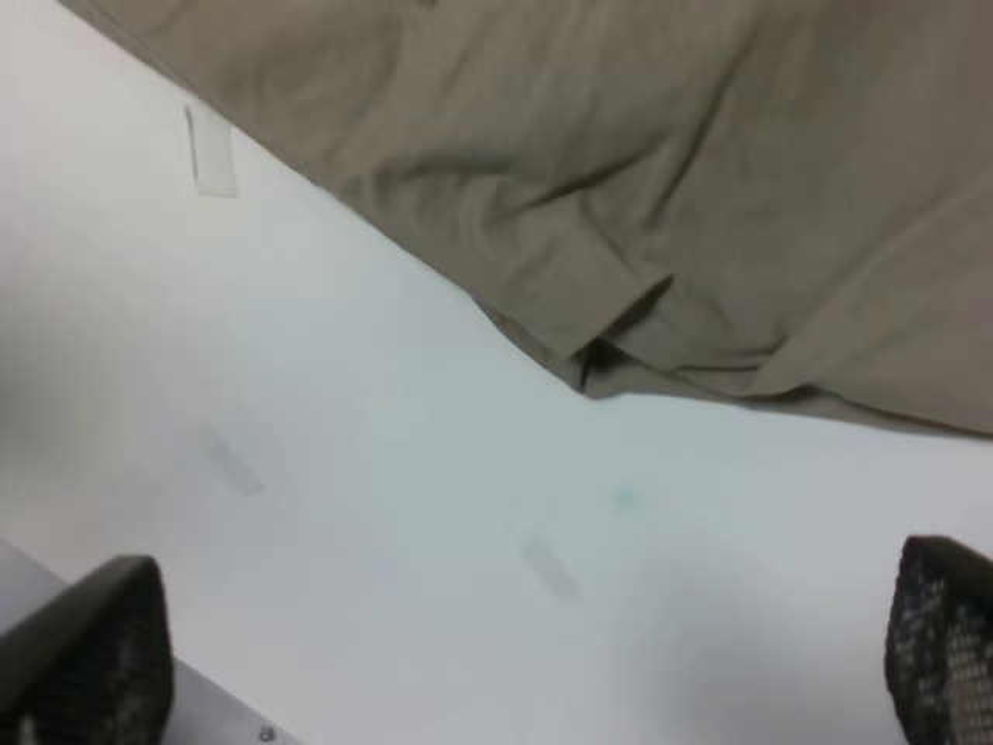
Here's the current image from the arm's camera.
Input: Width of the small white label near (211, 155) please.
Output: 13 millimeters.
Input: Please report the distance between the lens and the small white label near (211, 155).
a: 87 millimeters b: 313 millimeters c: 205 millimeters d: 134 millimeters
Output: b: 313 millimeters
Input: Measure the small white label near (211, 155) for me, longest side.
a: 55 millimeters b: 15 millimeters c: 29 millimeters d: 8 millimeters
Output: c: 29 millimeters
